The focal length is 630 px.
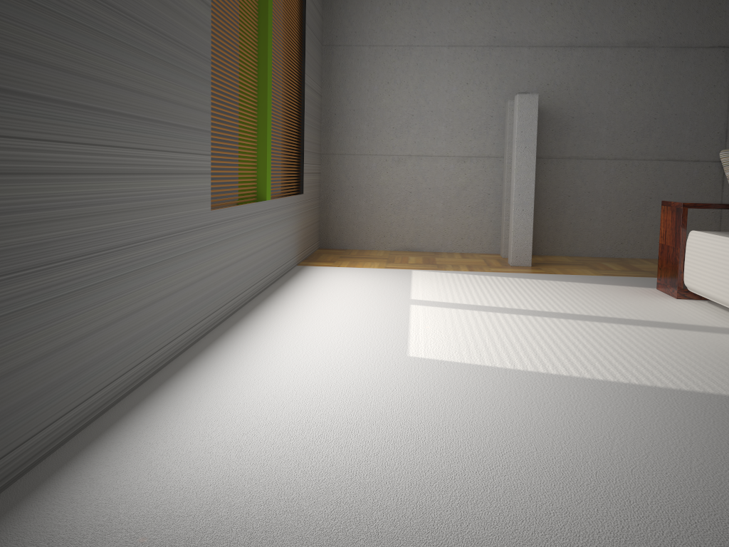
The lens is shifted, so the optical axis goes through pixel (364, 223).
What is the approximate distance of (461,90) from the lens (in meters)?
7.03

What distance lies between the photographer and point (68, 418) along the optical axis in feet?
6.68

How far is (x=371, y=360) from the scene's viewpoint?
299 cm

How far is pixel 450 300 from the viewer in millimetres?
4456

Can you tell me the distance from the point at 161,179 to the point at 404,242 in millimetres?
4699

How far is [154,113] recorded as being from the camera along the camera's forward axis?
2631 millimetres

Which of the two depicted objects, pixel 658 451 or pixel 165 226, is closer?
pixel 658 451

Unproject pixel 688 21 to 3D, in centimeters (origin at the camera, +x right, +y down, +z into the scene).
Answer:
(349, -217, 678)

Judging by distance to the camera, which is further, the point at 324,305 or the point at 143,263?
the point at 324,305

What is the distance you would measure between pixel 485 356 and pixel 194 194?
1.65 m

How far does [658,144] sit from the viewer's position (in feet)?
22.6

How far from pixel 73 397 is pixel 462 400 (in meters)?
1.41

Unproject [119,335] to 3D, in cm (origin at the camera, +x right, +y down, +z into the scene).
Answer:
(-92, 42, 238)

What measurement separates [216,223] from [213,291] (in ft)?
1.24

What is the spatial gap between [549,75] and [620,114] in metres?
0.89

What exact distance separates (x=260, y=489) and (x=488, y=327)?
7.16ft

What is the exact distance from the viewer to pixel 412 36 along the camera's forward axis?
7027 mm

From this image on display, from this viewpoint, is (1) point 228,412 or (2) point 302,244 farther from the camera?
(2) point 302,244

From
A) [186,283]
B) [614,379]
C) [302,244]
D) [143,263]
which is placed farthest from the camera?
[302,244]

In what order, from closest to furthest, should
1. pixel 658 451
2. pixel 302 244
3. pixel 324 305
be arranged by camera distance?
pixel 658 451 < pixel 324 305 < pixel 302 244

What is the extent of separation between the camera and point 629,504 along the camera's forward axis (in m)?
1.72

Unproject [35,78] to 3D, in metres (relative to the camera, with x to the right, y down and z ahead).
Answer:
(-0.95, -0.42, 1.81)

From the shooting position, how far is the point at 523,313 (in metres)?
4.07
